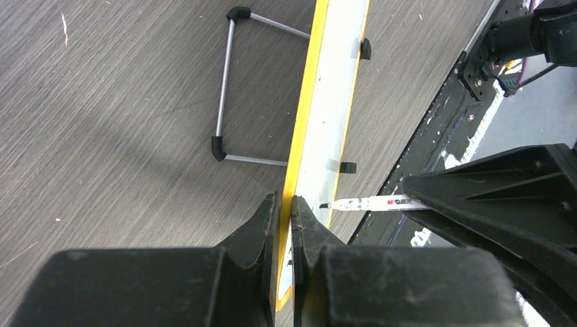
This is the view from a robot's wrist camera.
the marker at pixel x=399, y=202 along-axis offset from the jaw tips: 2.1 centimeters
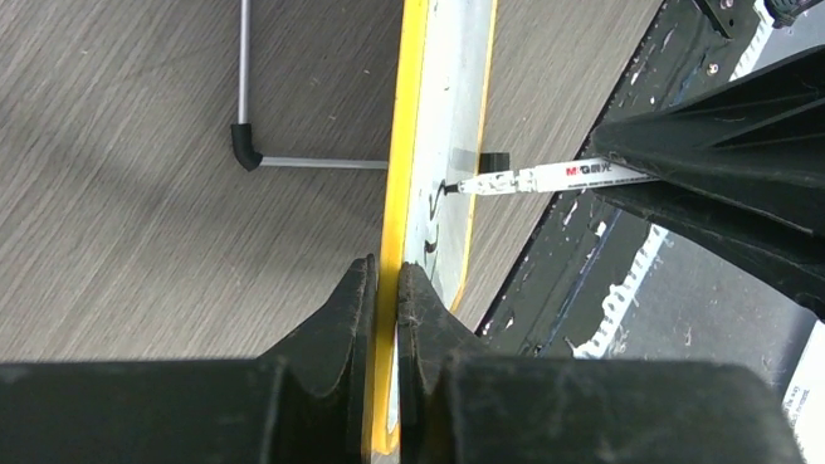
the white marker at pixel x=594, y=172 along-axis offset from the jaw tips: 4.9 centimeters
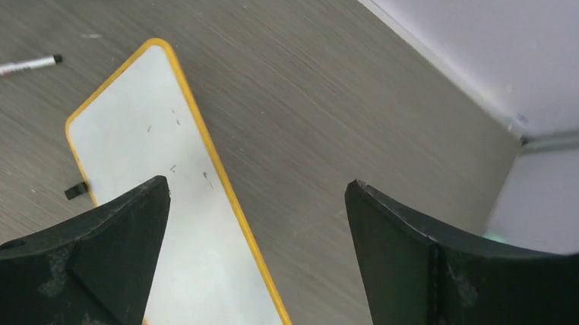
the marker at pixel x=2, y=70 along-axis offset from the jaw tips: 25.6 centimeters
